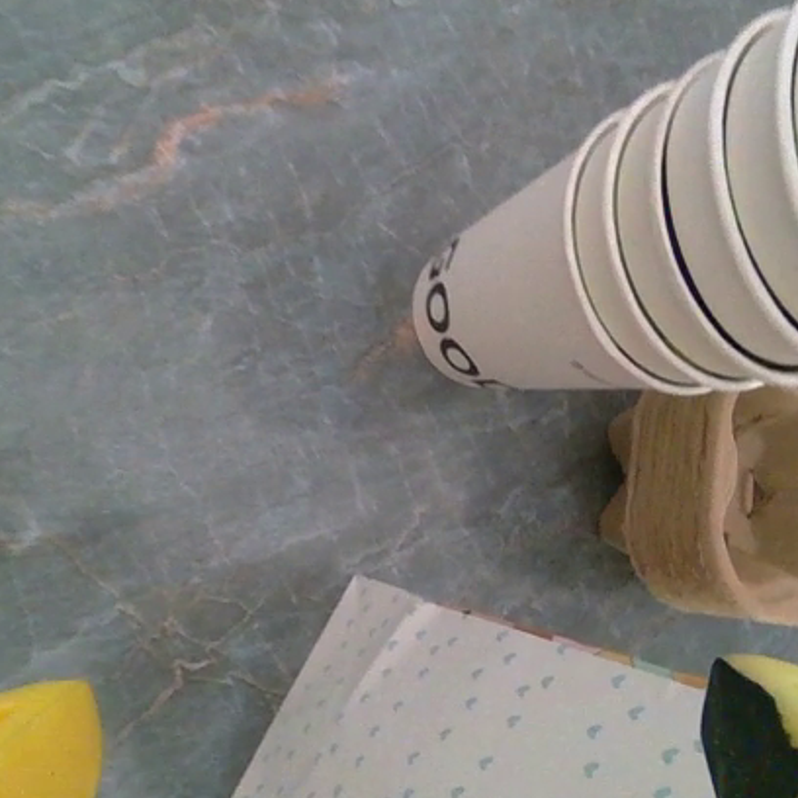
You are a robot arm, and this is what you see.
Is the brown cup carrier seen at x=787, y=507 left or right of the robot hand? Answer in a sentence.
Compared with the jaws, the brown cup carrier seen at x=787, y=507 is off to the right.
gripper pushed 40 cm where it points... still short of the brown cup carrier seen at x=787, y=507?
Nope
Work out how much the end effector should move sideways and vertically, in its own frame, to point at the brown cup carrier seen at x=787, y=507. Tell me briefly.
Shift 17.0 cm to the right and 11.2 cm down.
